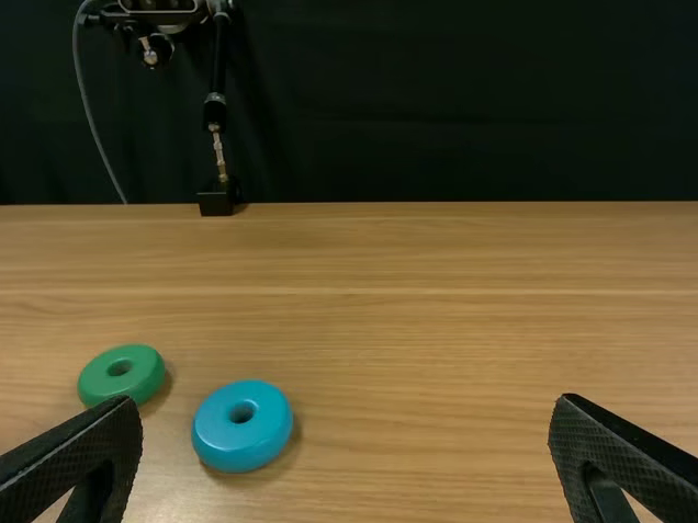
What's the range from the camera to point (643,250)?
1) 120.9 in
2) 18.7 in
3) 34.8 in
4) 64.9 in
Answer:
2
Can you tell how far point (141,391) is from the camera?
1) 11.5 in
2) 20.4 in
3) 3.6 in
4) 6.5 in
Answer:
1
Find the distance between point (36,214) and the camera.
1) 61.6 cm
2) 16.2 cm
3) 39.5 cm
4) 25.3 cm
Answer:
1
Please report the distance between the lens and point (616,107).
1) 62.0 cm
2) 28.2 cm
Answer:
1
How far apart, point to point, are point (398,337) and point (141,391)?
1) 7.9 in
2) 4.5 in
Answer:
1
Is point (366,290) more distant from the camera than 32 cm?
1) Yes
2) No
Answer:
1
